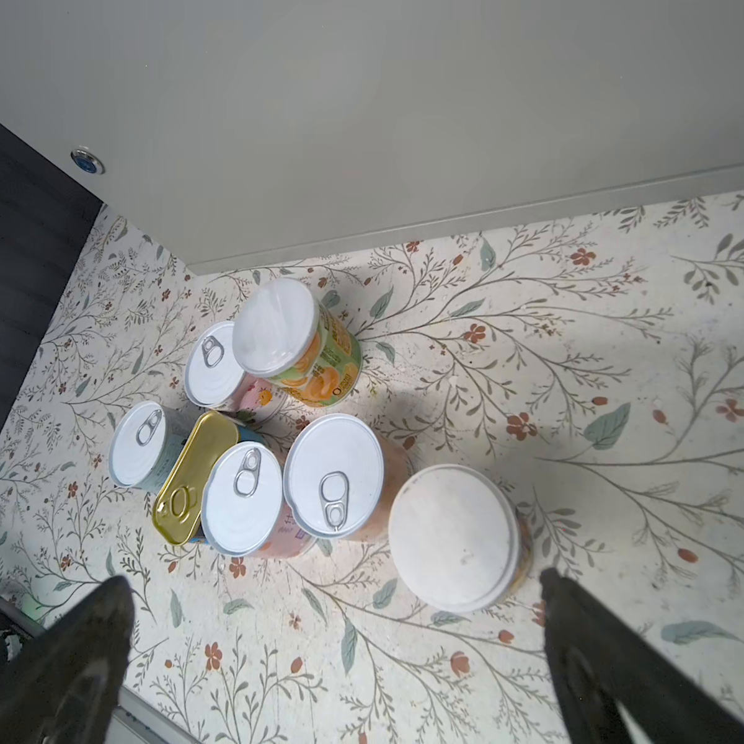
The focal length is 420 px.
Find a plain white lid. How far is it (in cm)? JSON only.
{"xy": [451, 531], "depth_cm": 21.1}
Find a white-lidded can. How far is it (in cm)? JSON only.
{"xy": [248, 522], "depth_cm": 29.1}
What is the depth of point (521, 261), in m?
0.326
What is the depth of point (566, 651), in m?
0.084
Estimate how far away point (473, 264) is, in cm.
34.6
